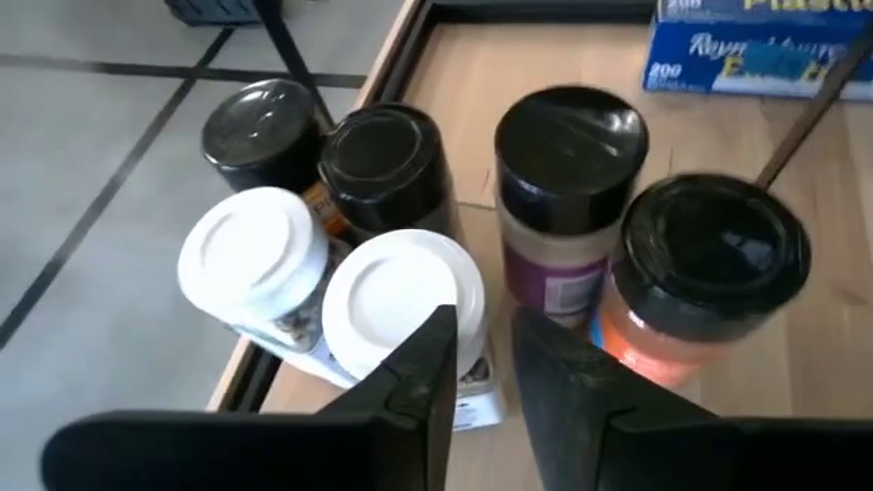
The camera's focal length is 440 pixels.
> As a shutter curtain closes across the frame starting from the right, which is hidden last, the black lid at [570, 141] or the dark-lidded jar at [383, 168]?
the dark-lidded jar
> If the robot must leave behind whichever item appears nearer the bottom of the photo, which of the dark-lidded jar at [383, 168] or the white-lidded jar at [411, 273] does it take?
the dark-lidded jar
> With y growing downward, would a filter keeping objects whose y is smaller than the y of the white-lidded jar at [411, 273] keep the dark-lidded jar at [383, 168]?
yes
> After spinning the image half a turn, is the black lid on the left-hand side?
yes
